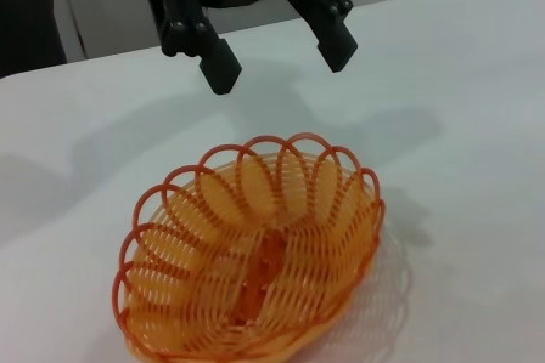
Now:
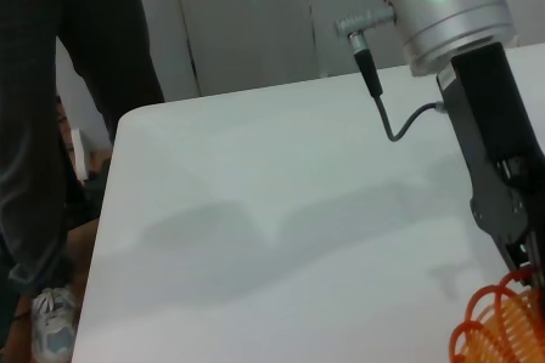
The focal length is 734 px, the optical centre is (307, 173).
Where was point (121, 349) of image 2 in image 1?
out of view
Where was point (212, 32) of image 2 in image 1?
[99, 2]
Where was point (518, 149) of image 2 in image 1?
moved
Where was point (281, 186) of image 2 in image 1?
[161, 145]
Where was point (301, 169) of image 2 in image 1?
[181, 127]
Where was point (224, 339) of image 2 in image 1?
[100, 302]
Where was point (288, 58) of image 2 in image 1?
hidden
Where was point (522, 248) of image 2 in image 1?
moved
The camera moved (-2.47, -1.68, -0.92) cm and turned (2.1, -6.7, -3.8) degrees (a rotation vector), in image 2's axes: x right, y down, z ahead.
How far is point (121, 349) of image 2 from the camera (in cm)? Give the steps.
Same point in image 1: out of view, so can't triangulate
Depth ≈ 45.9 cm
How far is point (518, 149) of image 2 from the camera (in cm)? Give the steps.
Same point in image 1: it moved, so can't triangulate
Depth ≈ 35.2 cm
